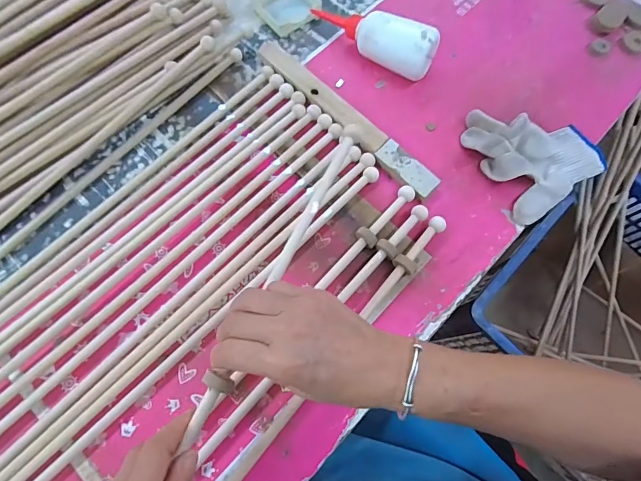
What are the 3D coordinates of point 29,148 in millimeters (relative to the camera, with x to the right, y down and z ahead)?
(-333, -105, 441)

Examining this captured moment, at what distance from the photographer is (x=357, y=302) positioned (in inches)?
16.51

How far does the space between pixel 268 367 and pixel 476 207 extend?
0.32 meters

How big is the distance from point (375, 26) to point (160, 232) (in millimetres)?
360

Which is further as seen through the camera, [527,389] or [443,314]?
[443,314]

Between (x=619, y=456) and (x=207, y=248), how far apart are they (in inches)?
15.67

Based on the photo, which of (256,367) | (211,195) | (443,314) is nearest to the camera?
(256,367)

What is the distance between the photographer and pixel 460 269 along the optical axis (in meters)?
0.43

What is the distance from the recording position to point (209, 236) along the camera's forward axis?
0.44m

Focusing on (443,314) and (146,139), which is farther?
(146,139)

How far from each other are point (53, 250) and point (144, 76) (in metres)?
0.23

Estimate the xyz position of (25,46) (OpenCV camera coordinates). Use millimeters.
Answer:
(-350, -230, 457)

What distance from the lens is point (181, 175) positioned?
18.42 inches

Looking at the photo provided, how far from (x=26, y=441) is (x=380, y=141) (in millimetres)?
482

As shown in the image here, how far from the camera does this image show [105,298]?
1.371 feet

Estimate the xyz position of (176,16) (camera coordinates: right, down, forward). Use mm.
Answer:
(-184, -286, 492)

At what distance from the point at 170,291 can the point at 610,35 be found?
0.67 m

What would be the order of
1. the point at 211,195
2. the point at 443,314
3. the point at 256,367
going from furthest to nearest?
the point at 211,195 → the point at 443,314 → the point at 256,367

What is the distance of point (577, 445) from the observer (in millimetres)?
268

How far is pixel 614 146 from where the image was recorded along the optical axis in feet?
2.33

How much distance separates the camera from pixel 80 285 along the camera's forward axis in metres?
0.42

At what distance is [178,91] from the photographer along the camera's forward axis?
50.2 cm

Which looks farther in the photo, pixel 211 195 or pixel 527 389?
pixel 211 195
